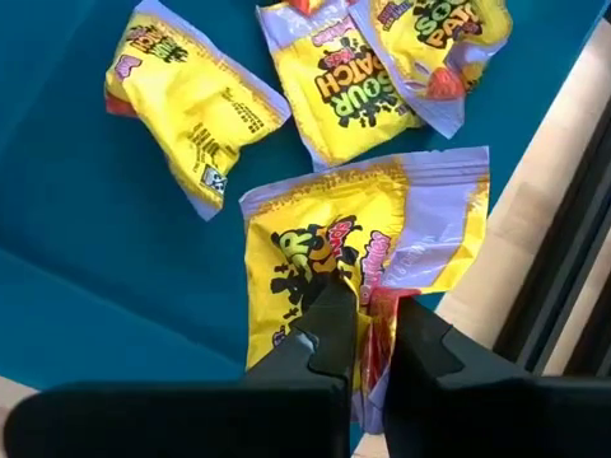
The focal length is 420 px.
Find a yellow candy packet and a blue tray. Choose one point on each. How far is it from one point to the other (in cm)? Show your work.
Yellow candy packet: at (353, 113), depth: about 19.4 cm
Blue tray: at (84, 280), depth: about 18.9 cm
Offset in the image plane: about 14.6 cm
Depth offset = 19.4 - 18.9 = 0.5 cm
Distance = sqrt(offset in the image plane^2 + depth offset^2) = sqrt(14.6^2 + 0.5^2) = 14.6 cm
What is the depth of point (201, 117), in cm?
17.1
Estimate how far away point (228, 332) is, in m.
0.205
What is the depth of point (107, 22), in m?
0.178
